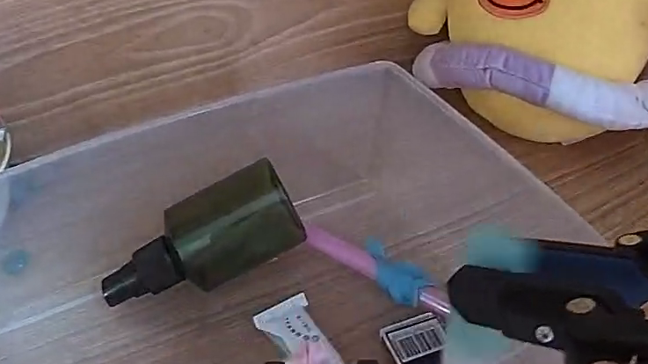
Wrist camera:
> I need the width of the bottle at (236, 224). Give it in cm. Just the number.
4.0
